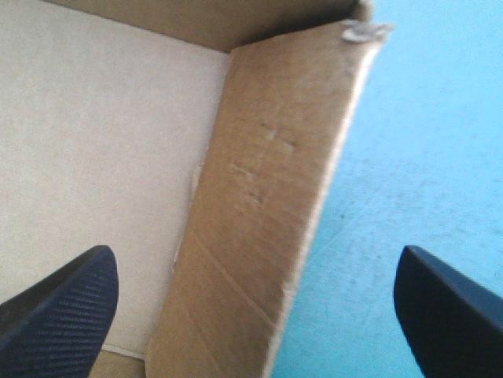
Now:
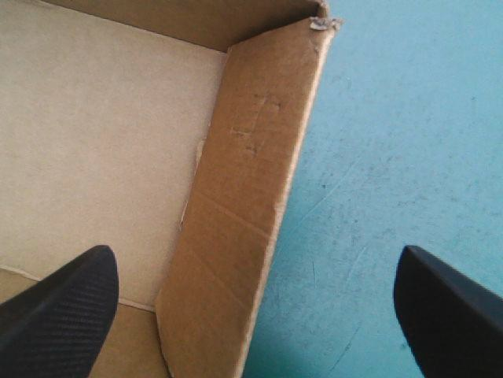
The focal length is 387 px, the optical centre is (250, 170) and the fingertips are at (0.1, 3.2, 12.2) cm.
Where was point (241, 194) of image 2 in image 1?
[241, 255]
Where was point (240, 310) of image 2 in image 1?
out of view
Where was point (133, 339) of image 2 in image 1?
out of view
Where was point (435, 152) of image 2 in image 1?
[478, 175]
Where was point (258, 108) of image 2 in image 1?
[266, 143]
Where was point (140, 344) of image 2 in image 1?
out of view
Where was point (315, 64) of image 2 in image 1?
[348, 95]
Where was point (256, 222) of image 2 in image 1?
[259, 300]
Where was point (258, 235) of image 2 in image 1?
[260, 319]
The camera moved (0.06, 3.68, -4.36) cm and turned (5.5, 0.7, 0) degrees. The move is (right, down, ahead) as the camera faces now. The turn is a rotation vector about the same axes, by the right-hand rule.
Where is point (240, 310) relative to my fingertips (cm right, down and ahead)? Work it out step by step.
Match in image 1: out of view, so can't triangulate
Estimated depth ≈ 15.3 cm
Right of the camera = (x - centre x) × depth / focal length = (240 - 250) × 15.3 / 387 = -0.4 cm
Down from the camera = (y - centre y) × depth / focal length = (310 - 170) × 15.3 / 387 = 5.5 cm
Offset = (right, down, depth) - fingertips = (-0.4, 5.5, 15.3) - (0.1, 3.2, 12.2) = (-0.5, 2.3, 3.1) cm
Between the fingers? no
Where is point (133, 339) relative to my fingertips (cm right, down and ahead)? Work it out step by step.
Match in image 1: out of view, so can't triangulate
Estimated depth ≈ 21.7 cm
Right of the camera ≈ -6.5 cm
Down from the camera ≈ 9.3 cm
Offset = (right, down, depth) - fingertips = (-6.5, 9.3, 21.7) - (0.1, 3.2, 12.2) = (-6.6, 6.1, 9.5) cm
Between the fingers? no
